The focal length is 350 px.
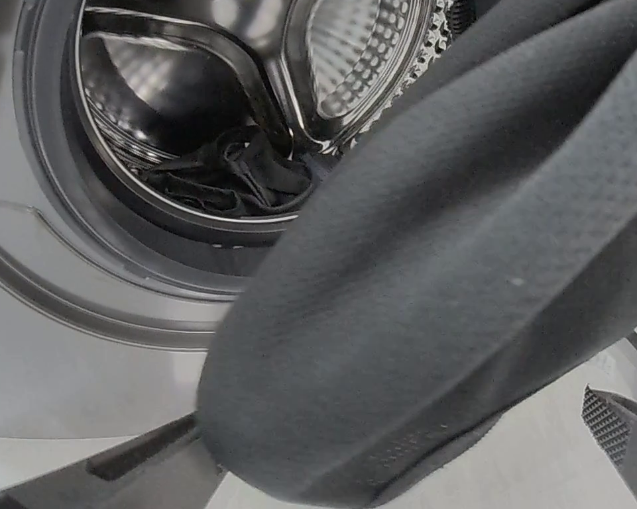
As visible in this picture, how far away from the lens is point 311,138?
1.802 ft

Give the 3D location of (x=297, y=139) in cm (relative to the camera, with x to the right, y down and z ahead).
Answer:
(-3.7, -18.1, 54.1)

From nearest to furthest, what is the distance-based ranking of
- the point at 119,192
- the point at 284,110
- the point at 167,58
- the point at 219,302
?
the point at 119,192
the point at 219,302
the point at 167,58
the point at 284,110

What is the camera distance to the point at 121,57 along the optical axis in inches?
14.73

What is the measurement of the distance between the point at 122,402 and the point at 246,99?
0.404 metres

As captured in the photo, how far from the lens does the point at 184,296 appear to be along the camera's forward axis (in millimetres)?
273

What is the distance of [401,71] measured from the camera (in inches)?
19.63

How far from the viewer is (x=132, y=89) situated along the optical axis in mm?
404

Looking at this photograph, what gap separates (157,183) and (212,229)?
0.105 metres

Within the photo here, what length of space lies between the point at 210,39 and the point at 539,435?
113.2 cm

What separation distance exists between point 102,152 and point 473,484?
0.784 metres

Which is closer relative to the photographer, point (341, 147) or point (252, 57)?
point (252, 57)

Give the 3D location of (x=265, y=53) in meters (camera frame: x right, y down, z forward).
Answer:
(-0.081, -0.261, 0.418)

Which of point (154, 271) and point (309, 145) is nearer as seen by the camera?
point (154, 271)

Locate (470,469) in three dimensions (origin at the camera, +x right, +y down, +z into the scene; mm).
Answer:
(289, 461, 607)

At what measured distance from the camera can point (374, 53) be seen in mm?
487

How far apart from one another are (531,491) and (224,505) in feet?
2.175

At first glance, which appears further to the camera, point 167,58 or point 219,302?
point 167,58

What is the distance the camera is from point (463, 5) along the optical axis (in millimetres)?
206

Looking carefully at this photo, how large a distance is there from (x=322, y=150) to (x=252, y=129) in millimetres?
175

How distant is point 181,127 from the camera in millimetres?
473

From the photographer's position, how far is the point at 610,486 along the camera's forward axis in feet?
2.241

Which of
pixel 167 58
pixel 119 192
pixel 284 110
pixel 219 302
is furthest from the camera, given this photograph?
pixel 284 110
